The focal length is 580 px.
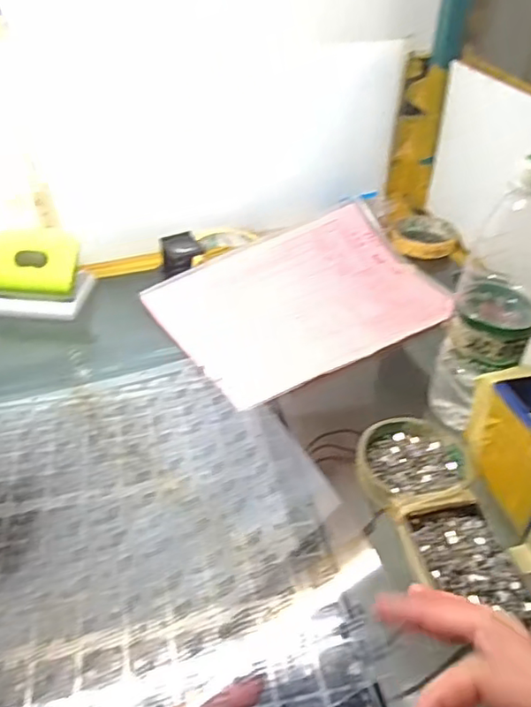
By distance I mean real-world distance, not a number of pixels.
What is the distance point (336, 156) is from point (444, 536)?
57.6cm

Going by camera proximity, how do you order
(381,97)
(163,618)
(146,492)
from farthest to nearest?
(381,97)
(146,492)
(163,618)

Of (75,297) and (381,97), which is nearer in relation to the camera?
(75,297)

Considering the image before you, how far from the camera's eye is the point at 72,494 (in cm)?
44.1

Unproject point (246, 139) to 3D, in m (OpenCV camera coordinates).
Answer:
(-0.027, -0.305, 0.820)

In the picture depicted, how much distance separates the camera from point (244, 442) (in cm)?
45.6

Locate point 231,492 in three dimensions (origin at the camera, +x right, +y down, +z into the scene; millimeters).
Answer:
(-24, 97, 407)

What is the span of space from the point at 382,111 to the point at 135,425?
547 mm

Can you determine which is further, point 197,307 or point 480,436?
point 197,307

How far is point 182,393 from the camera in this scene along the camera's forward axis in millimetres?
533

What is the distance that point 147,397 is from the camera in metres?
0.527

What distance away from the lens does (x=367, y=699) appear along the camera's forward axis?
13.12 inches

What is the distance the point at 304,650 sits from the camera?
1.138 feet

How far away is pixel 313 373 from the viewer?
548 millimetres

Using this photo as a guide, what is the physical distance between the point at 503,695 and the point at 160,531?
234 millimetres

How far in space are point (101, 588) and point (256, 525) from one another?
0.107m

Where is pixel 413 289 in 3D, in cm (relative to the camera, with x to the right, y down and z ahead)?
(17.6, -7.7, 69.4)

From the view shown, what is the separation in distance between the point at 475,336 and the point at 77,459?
0.329 meters

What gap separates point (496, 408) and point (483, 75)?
17.05 inches

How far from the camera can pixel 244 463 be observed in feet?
1.416

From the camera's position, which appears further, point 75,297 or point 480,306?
point 75,297

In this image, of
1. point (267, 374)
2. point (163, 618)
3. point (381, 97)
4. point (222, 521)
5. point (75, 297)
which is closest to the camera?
point (163, 618)

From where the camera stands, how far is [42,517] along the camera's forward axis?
0.425 meters
